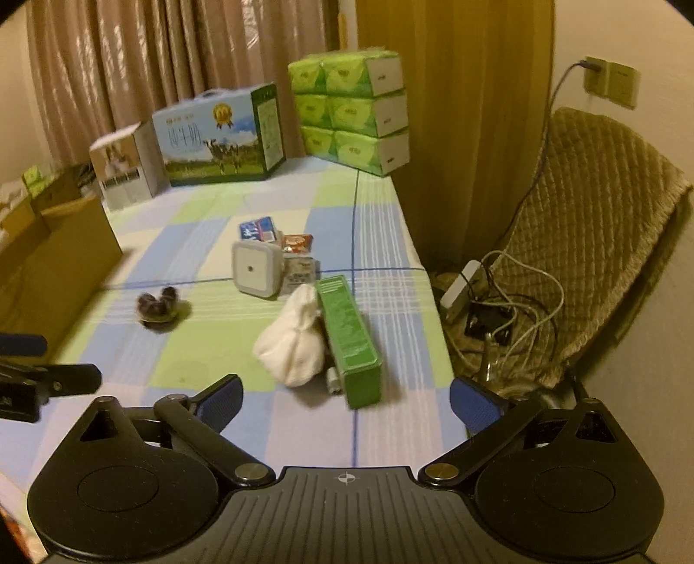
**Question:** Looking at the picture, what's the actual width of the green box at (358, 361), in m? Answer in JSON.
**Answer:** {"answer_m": 0.033}

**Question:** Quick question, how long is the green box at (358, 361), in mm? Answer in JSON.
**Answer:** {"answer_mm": 126}

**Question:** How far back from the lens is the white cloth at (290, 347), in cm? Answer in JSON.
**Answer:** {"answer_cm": 25.9}

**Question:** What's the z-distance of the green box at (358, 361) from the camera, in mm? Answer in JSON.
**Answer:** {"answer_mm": 246}

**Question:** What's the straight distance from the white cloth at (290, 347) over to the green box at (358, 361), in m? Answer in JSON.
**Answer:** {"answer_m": 0.056}

